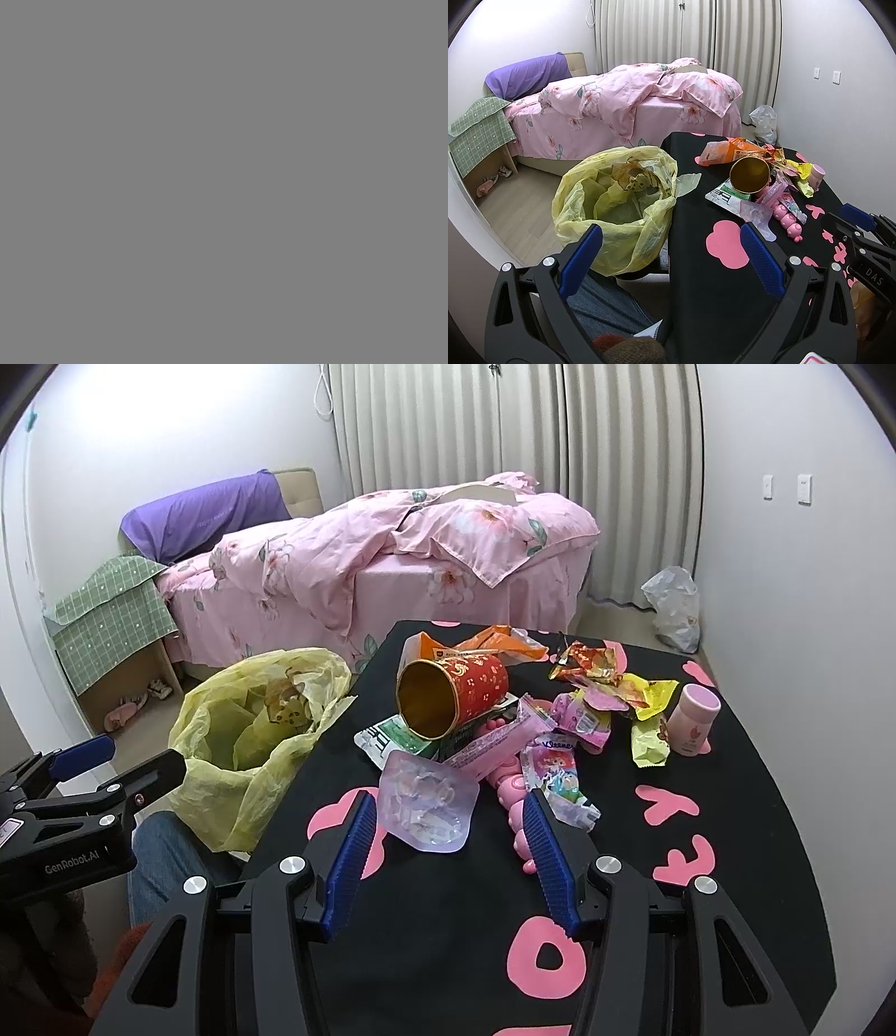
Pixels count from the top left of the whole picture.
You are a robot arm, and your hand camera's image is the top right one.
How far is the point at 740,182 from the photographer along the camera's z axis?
11.74 inches

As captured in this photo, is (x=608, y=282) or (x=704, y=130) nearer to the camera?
(x=608, y=282)

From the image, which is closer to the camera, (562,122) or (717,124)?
(717,124)

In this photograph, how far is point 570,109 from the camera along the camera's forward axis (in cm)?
66.8

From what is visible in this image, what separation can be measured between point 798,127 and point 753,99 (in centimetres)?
99.1

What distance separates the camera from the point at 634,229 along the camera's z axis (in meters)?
0.27

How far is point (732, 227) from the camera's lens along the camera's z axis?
0.27 meters

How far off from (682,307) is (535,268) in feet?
0.58

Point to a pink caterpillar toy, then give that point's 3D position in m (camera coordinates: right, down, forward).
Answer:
[788, 221], at (0.218, 0.079, 0.254)

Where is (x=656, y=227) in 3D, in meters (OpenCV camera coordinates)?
(-0.023, 0.082, 0.278)

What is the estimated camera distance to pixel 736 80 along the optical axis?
6.251ft

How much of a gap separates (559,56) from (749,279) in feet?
8.53

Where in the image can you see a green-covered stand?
(478, 134)

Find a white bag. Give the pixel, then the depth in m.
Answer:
[765, 123], 1.615 m

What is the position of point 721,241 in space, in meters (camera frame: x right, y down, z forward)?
(0.080, 0.096, 0.243)

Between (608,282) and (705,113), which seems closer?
(608,282)

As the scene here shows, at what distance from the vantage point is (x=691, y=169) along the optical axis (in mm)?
387

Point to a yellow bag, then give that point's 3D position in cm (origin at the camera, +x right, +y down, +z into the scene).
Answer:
(616, 201), at (-12.6, 5.5, 38.9)

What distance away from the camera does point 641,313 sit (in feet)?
0.80

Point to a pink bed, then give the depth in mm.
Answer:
(630, 106), 626 mm

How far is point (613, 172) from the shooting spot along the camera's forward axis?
0.40 metres

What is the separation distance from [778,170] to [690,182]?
9.05 inches
